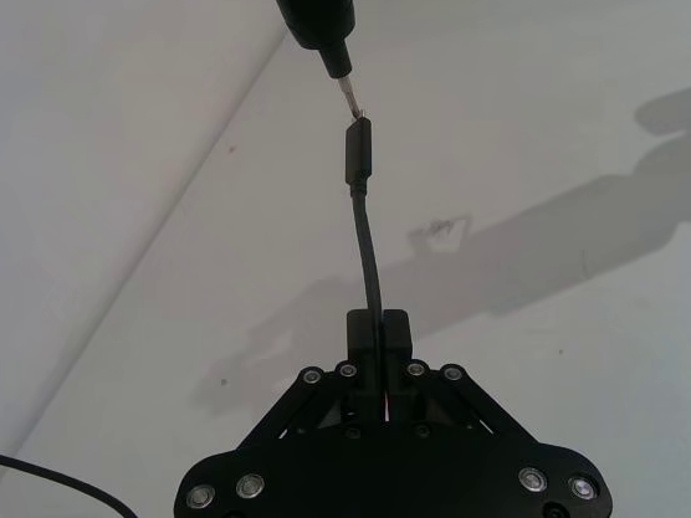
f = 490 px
foreground pick, the spot at x=279, y=370 vs the spot at x=270, y=211 ... spot at x=279, y=370
d_depth(the spot at x=189, y=93, the spot at x=646, y=340) (centimetres) ... 34.3
